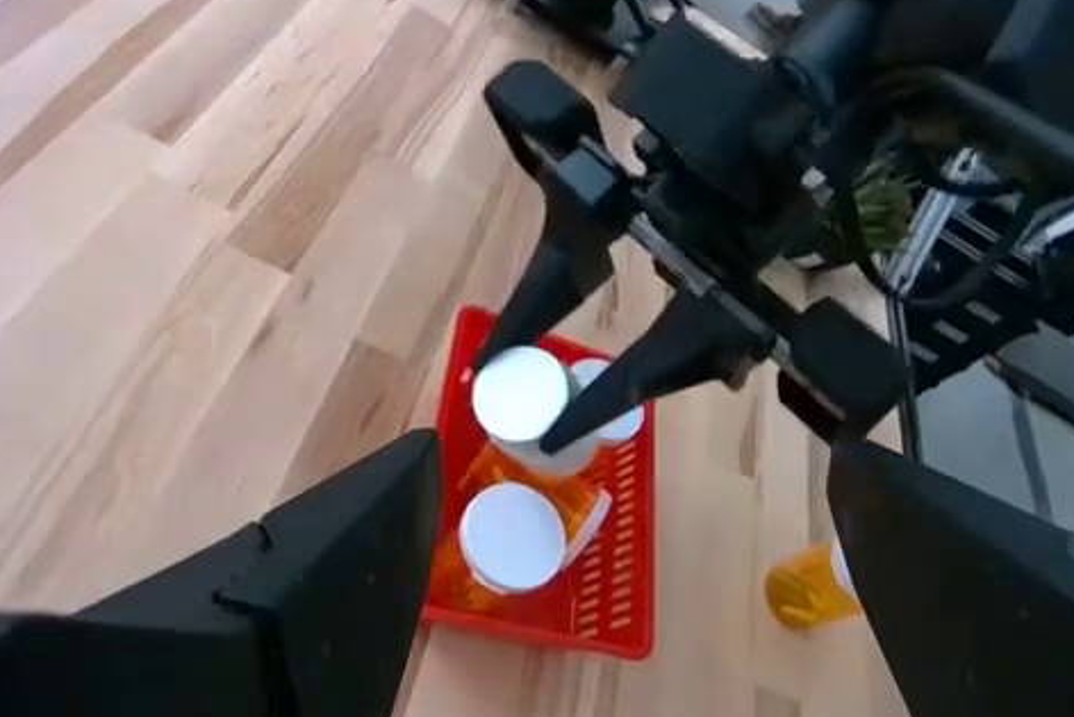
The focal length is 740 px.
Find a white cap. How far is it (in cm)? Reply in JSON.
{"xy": [513, 531], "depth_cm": 30.6}
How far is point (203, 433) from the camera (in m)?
0.334
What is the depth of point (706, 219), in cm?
25.5
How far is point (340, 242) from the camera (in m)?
0.424
